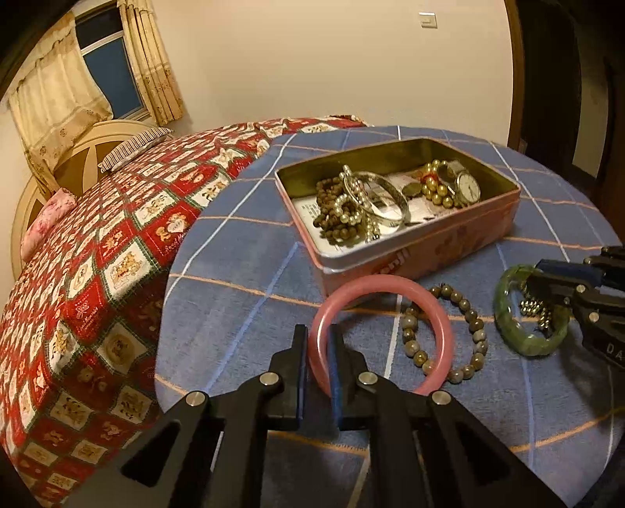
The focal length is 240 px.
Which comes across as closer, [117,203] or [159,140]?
[117,203]

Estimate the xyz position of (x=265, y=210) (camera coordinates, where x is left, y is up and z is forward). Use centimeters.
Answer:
(5.5, 6.5, 25.6)

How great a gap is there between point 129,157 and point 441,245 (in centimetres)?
192.4

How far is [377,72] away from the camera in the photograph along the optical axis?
3.348 ft

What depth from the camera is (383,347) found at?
133 mm

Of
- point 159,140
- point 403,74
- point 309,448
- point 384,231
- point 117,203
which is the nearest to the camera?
point 309,448

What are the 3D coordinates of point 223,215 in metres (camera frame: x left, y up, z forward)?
(0.107, 0.062, 0.261)

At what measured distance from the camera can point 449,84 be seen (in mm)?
834

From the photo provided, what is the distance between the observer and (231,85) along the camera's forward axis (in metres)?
1.66

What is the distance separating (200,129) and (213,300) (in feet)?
8.13

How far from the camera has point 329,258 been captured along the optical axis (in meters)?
0.13

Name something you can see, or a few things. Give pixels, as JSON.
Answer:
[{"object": "pink bangle", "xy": [384, 313]}, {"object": "bedspread", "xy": [97, 274]}]

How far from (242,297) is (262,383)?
10.6 cm

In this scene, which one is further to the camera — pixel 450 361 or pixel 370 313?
pixel 370 313

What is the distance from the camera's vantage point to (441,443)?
0.04 metres

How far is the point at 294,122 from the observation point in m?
0.55

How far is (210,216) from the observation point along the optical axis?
0.27m

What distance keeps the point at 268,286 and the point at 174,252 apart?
20.4 centimetres
